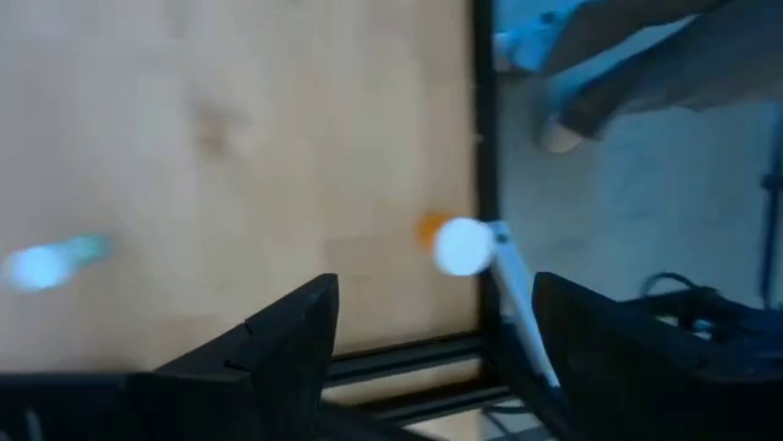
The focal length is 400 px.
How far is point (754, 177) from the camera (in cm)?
154.2
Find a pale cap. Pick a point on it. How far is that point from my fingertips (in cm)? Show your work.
Where the fingertips would meet: pixel (431, 294), depth ≈ 11.0 cm
Pale cap: pixel (455, 243), depth ≈ 30.2 cm
Forward = object depth - fingertip depth = 30.2 - 11.0 = 19.2 cm
Right of the fingertips ≈ 3.6 cm
Down from the fingertips ≈ -0.5 cm
Distance = √(forward² + right² + down²) = √(19.2² + 3.6² + (-0.5)²) = 19.5 cm
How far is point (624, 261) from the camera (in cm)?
145.5
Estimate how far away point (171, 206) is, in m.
0.307
